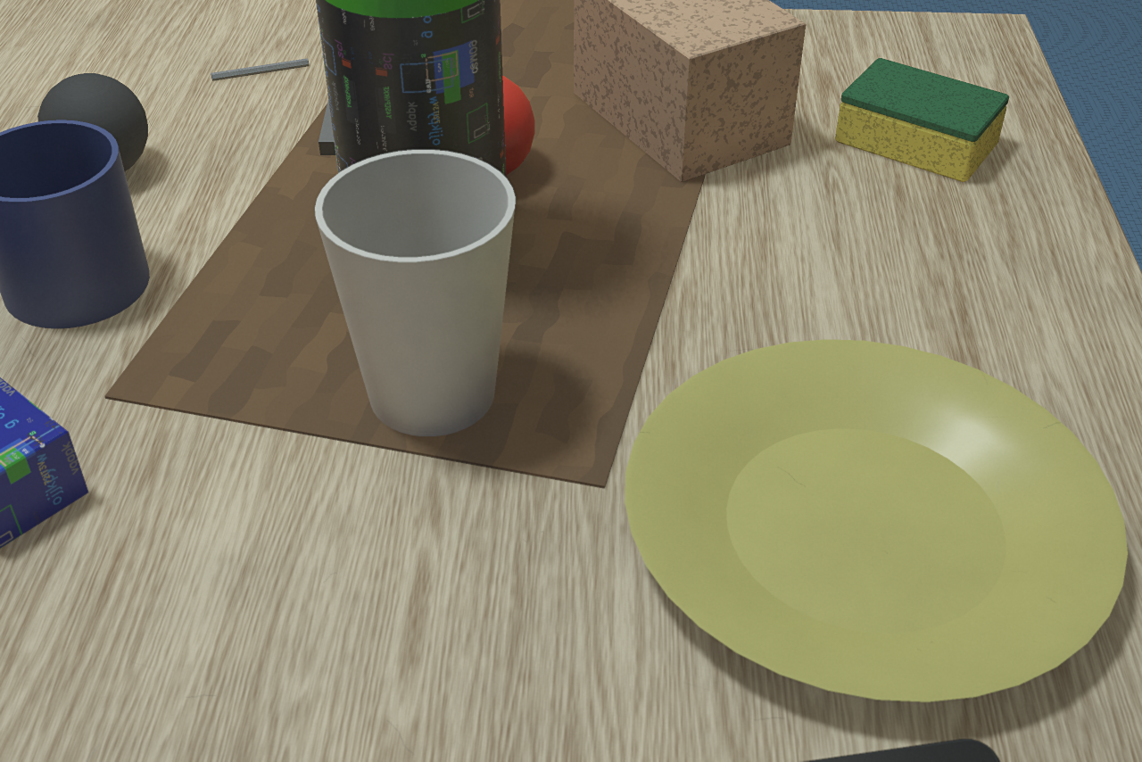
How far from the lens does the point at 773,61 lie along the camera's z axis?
0.78m

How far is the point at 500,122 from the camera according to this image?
2.252 ft

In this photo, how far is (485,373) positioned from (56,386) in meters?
0.21

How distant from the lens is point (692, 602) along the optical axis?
1.757 feet

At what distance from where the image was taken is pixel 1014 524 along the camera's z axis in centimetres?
58.6

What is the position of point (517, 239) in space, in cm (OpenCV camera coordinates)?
(-3.0, -7.8, 75.1)

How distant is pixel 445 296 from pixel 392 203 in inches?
3.03

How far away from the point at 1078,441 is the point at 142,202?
1.709ft

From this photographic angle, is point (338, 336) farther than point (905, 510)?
Yes

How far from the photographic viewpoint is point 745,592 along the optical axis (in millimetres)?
554

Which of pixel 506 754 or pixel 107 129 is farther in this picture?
pixel 107 129

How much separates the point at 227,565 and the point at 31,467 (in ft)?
0.30

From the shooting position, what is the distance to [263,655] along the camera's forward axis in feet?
1.77

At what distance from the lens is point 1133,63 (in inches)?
106.42

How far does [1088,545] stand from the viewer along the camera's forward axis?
563 mm

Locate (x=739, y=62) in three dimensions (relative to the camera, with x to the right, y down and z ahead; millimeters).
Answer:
(94, -179, 762)

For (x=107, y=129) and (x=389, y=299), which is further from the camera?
(x=107, y=129)
